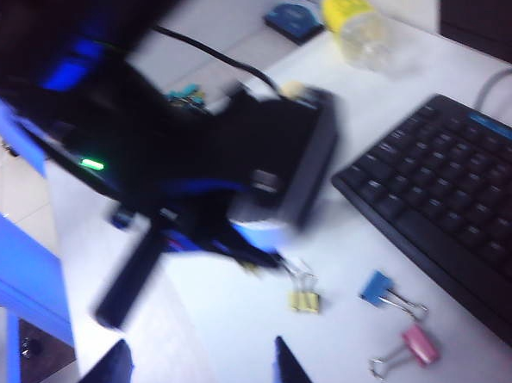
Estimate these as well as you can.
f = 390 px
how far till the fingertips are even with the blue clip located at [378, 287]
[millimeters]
177

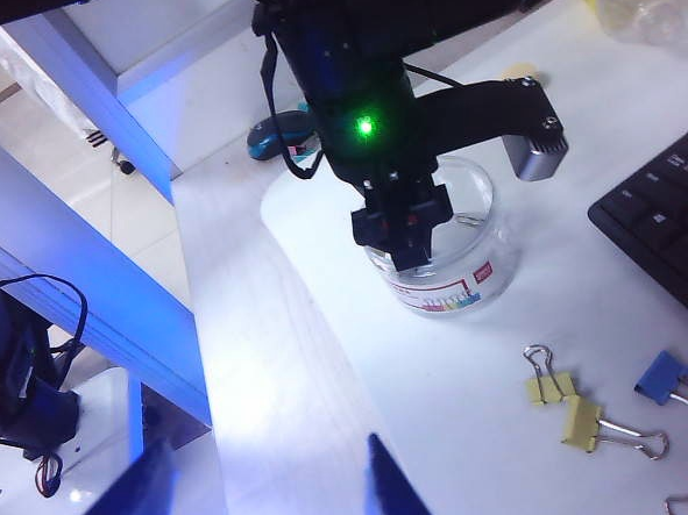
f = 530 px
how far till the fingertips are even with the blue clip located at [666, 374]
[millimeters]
149

